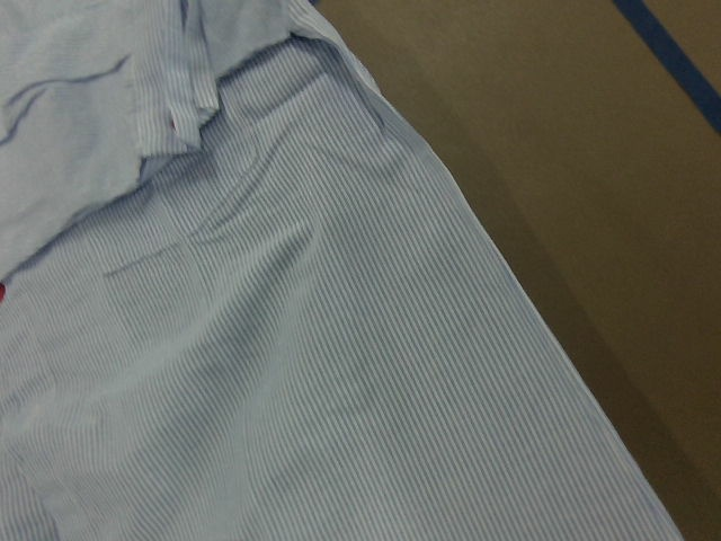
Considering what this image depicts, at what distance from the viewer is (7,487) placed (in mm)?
278

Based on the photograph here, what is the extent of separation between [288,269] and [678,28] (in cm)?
20.7

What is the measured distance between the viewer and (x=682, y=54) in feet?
0.73

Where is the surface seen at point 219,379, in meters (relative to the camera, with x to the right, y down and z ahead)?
(-0.070, 0.054, 0.256)

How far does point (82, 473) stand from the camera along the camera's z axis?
26.2 cm

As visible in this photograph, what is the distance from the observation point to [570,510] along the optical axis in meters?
0.21

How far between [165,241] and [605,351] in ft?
0.73

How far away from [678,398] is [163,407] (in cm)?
23.2

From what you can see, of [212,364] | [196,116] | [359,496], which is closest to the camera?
[359,496]

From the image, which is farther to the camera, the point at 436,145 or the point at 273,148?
the point at 273,148

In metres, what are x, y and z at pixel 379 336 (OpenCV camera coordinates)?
(0.008, 0.032, 0.243)

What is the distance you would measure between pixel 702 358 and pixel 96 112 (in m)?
0.33

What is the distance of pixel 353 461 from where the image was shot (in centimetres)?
23.9

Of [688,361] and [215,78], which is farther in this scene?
[215,78]

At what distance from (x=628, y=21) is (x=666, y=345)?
0.470 feet

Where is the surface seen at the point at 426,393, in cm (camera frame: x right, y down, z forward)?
(2.9, 5.6, 23.4)

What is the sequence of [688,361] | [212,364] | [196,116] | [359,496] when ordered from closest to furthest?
1. [688,361]
2. [359,496]
3. [212,364]
4. [196,116]

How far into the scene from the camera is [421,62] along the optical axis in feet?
0.84

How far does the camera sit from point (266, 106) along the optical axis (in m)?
0.28

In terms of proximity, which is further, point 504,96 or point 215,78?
point 215,78

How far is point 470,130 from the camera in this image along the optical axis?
0.807ft

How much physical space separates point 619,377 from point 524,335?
0.04 metres

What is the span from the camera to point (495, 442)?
222 mm
